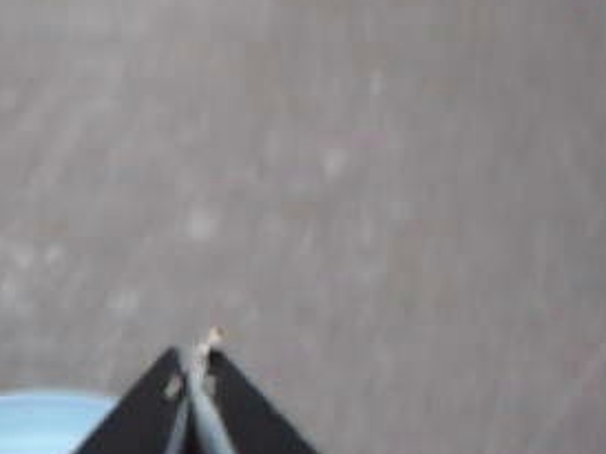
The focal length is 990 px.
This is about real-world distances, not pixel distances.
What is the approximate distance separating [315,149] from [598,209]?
0.150 meters

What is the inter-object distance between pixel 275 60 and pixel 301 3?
8.2cm

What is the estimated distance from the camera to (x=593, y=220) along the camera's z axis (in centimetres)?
50.7

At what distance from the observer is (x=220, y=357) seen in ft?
0.441

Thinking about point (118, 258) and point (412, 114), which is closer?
point (118, 258)

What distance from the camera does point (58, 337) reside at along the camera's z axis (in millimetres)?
448

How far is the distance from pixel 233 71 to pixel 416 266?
21.1 centimetres

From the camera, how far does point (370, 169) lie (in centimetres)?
54.4

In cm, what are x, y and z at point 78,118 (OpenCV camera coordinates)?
(-13.6, -6.6, 59.1)

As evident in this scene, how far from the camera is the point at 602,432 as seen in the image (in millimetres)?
407

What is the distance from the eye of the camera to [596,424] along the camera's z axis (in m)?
0.411

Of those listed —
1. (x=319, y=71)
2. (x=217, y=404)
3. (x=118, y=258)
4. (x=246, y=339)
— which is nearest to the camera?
(x=217, y=404)

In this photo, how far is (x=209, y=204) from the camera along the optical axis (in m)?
0.523

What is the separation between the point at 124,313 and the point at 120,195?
0.092 m

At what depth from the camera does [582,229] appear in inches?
19.79

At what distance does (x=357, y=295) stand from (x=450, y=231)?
0.066m

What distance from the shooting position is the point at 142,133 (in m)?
0.577

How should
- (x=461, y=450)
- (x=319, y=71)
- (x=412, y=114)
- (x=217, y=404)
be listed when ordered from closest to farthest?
1. (x=217, y=404)
2. (x=461, y=450)
3. (x=412, y=114)
4. (x=319, y=71)

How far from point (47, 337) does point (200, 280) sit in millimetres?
77

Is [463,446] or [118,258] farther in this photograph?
[118,258]

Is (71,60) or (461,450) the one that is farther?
(71,60)

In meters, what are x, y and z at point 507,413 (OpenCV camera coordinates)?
(0.081, 0.074, 0.415)

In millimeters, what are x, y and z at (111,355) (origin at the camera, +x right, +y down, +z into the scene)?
(-85, 57, 440)
